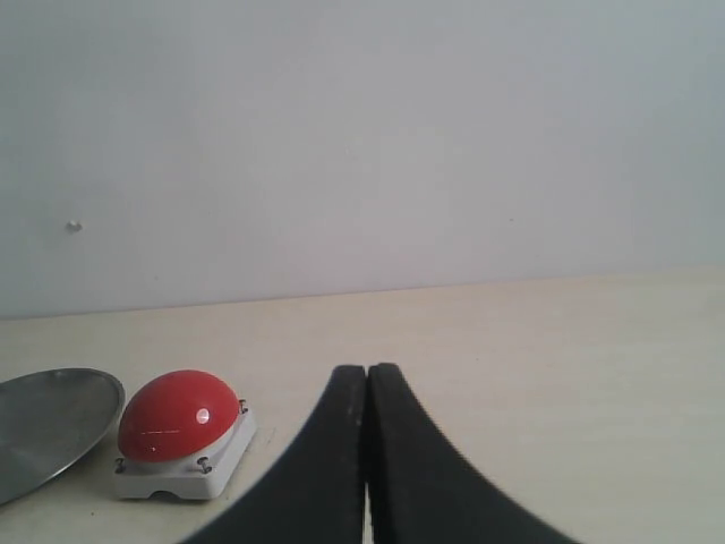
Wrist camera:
Edge to edge, the red button spans 10.0 centimeters.
